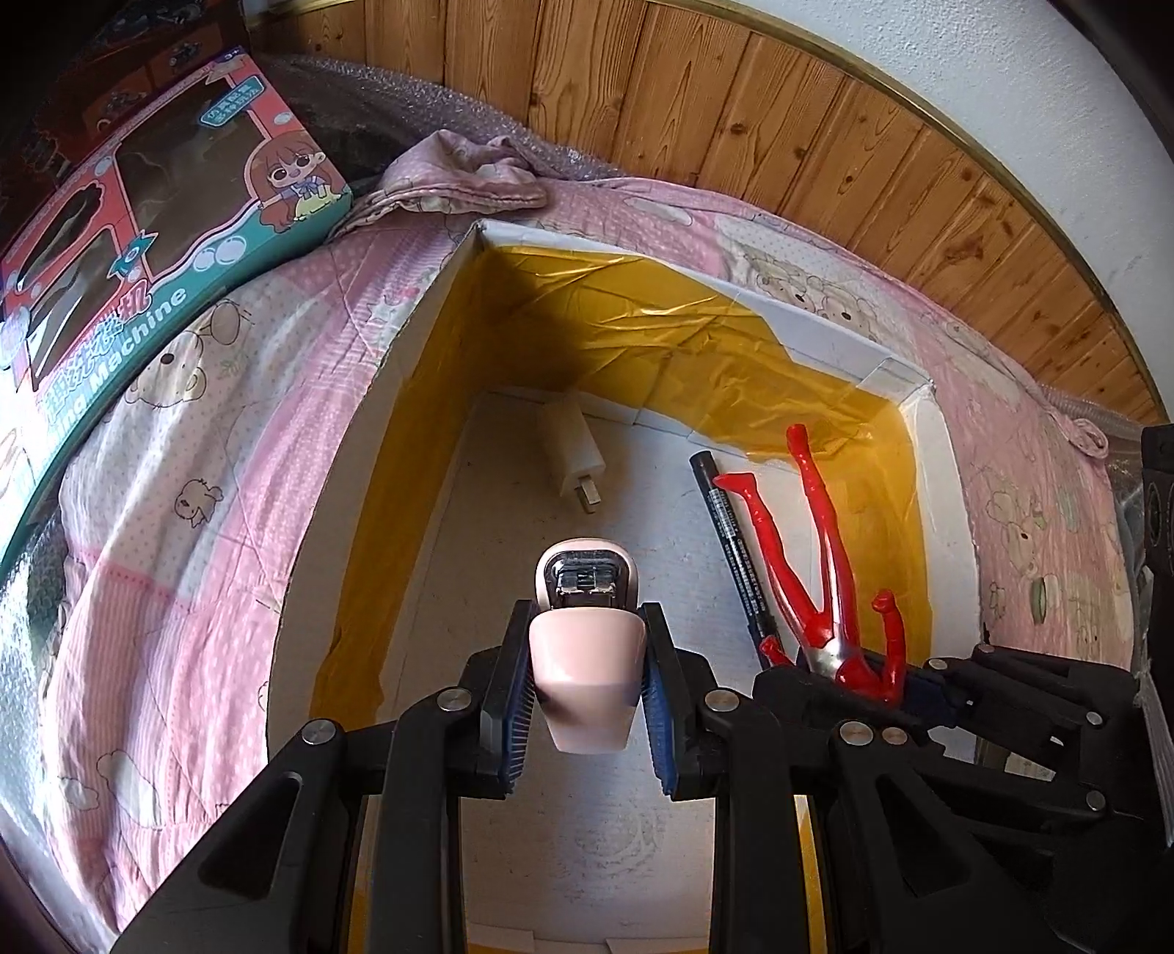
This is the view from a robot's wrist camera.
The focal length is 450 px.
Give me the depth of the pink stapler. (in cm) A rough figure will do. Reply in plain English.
I'd estimate 9 cm.
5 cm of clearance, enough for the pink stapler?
yes
